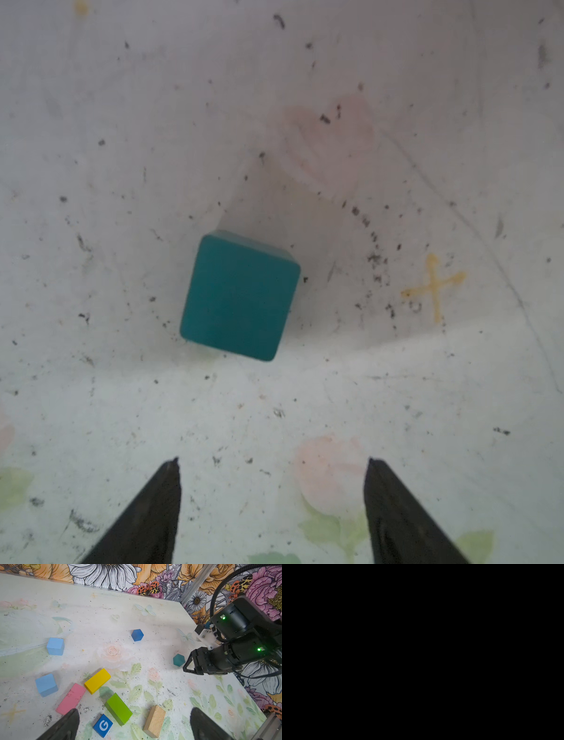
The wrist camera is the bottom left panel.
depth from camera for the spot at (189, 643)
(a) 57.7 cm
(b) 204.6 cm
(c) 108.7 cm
a
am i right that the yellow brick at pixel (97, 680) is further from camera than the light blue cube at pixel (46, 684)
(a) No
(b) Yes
b
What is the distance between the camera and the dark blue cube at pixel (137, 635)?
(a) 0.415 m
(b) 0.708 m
a
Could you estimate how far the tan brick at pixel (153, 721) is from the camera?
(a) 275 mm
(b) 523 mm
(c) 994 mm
a
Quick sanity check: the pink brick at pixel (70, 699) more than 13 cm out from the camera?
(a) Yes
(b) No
a
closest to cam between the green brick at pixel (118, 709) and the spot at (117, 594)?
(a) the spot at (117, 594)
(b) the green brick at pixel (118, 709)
b
